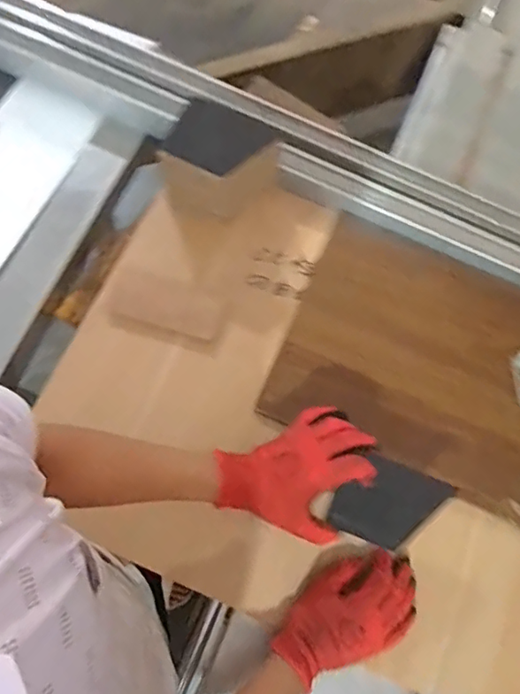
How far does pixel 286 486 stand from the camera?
560 mm

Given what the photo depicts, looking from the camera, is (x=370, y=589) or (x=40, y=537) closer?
(x=40, y=537)

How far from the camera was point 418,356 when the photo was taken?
2.301 feet

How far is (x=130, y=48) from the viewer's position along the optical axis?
772 mm

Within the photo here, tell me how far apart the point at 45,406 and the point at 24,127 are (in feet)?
1.453

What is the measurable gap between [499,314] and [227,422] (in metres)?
0.393

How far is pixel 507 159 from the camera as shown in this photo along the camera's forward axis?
862 mm

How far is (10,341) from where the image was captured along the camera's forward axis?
70.2 cm

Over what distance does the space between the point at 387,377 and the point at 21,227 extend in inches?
22.52

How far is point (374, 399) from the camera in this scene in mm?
680

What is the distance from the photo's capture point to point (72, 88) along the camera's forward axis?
788 mm

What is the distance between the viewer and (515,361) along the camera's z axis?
0.713m

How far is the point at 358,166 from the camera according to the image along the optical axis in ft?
2.439

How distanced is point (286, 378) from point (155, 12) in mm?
1863

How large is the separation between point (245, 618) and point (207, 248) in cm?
47.6

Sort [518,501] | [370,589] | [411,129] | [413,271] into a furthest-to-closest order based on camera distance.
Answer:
[411,129] → [413,271] → [518,501] → [370,589]

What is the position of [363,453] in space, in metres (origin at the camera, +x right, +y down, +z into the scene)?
(0.110, 0.113, 0.559)

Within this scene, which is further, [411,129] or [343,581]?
[411,129]

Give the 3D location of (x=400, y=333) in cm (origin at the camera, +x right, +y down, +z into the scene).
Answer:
(18.9, -1.8, 71.3)

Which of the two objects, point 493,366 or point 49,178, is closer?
point 493,366

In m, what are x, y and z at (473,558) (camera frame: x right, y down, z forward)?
(0.262, 0.259, 0.648)

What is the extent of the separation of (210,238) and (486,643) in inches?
24.29

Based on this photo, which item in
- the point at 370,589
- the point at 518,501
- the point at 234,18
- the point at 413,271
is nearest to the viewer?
the point at 370,589
